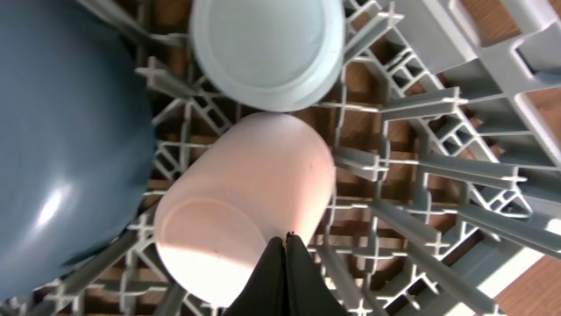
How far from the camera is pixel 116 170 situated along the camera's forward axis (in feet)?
0.506

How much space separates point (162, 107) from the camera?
0.699 ft

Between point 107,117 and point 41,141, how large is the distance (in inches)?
1.18

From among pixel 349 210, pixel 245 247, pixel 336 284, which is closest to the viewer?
pixel 245 247

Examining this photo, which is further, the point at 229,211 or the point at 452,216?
the point at 452,216

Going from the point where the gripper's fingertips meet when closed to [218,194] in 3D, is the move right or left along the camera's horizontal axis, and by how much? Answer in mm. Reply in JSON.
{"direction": "left", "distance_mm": 21}

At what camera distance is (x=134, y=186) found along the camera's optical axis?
17.1 cm

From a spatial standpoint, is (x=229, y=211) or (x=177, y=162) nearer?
(x=229, y=211)

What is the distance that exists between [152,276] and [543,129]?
29.8 cm

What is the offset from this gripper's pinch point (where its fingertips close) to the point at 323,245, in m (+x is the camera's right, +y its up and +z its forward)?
(0.036, -0.035, 0.130)

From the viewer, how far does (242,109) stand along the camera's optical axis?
0.208 m

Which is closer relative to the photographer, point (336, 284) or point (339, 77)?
point (336, 284)

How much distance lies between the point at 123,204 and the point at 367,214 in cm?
18.4

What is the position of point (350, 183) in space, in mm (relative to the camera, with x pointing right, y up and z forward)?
(61, -23, 239)

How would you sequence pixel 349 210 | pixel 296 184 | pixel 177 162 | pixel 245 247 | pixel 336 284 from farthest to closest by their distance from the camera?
1. pixel 349 210
2. pixel 177 162
3. pixel 336 284
4. pixel 296 184
5. pixel 245 247

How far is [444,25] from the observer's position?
17.8 cm

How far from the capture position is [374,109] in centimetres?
22.0

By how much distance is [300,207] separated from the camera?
120 millimetres

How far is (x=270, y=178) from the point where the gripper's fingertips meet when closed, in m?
0.034

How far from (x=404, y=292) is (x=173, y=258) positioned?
0.205 m

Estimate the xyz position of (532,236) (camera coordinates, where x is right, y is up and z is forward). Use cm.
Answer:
(15.6, -4.9, 17.3)

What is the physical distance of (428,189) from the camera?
24.6cm

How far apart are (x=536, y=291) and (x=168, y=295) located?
1.064ft

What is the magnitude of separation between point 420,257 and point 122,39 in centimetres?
25.9

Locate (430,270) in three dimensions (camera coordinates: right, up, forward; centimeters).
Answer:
(11.1, -8.2, 20.4)

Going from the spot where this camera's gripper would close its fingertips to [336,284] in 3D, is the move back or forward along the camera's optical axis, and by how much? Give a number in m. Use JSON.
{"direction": "forward", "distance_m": 0.080}

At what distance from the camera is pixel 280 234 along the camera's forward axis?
106mm
